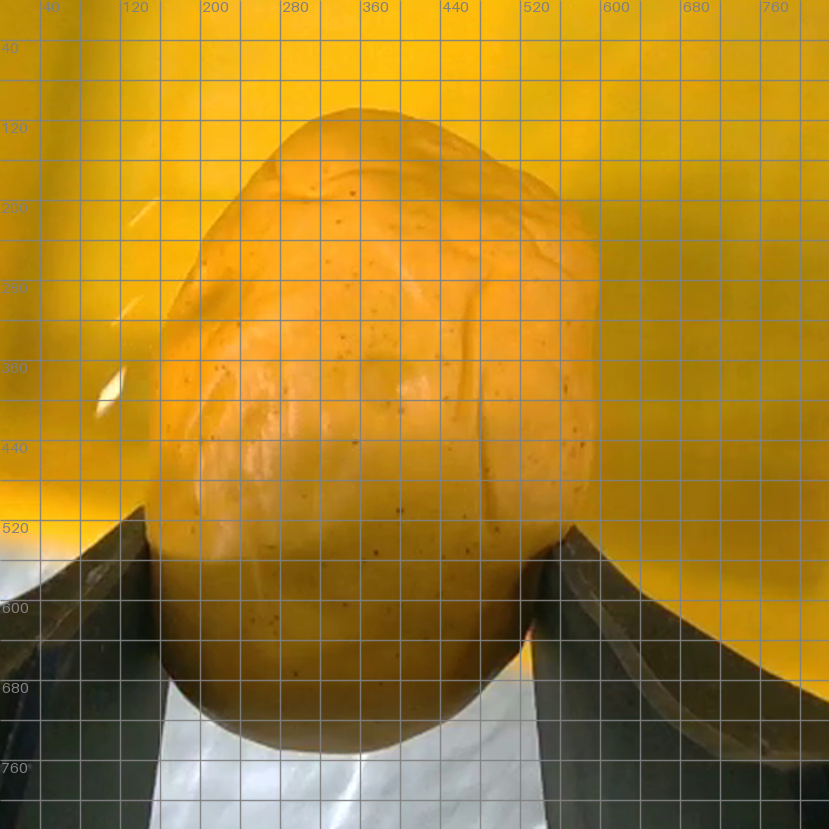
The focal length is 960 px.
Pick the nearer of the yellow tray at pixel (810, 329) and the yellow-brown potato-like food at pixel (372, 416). yellow-brown potato-like food
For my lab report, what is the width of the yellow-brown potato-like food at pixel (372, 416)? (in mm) 56
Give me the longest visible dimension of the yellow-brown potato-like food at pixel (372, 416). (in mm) 85
